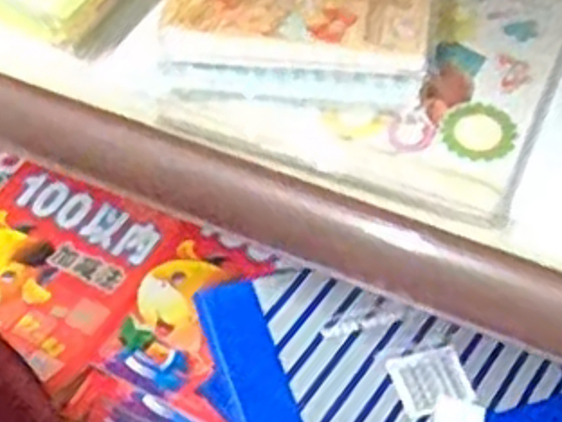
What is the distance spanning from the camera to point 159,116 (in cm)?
46.3

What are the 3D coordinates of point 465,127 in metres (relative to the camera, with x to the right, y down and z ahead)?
(0.078, -0.035, 0.443)

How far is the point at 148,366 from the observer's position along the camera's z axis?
0.643 meters

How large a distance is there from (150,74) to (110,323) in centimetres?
24.8

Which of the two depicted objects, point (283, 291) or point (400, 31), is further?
point (283, 291)

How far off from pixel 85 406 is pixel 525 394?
0.279 meters

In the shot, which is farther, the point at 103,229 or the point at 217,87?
the point at 103,229

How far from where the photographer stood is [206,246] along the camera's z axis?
696 mm

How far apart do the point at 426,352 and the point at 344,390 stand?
0.158 ft

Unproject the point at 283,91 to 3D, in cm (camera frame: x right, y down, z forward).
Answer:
(0.1, -5.1, 44.9)

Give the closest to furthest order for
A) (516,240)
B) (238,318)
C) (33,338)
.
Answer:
(516,240) → (238,318) → (33,338)

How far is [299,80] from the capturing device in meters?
0.445

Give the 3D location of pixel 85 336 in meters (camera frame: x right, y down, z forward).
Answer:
(-0.124, 0.080, 0.660)

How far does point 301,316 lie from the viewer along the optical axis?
1.597 ft

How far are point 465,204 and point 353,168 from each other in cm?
4.9

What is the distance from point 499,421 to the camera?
48.7cm

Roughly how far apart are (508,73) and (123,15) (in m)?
0.186

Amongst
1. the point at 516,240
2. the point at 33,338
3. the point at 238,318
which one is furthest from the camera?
the point at 33,338

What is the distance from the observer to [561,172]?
440 millimetres

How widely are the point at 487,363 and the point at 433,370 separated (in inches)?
1.14

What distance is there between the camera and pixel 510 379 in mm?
500

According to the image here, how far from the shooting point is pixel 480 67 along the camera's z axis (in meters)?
0.463
